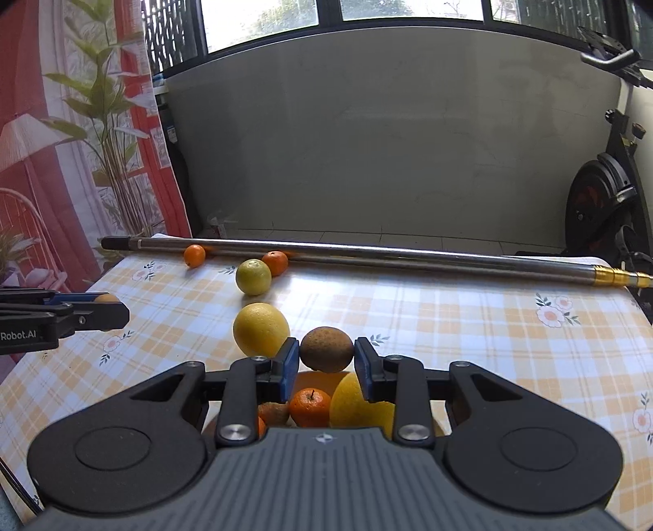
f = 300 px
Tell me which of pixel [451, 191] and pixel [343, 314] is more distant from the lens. pixel [451, 191]
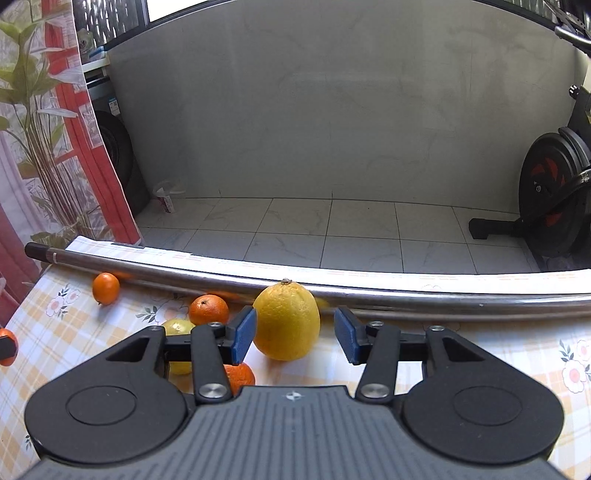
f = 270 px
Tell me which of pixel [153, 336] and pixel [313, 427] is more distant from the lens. pixel [153, 336]
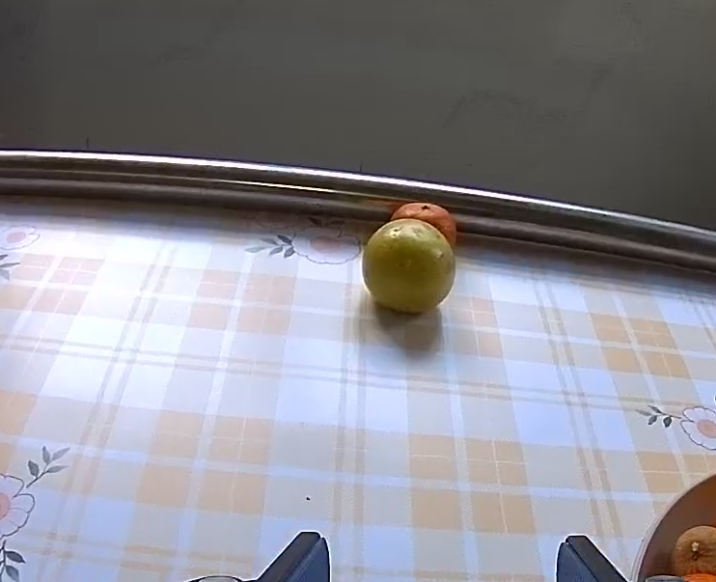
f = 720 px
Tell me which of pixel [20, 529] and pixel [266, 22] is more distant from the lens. pixel [266, 22]
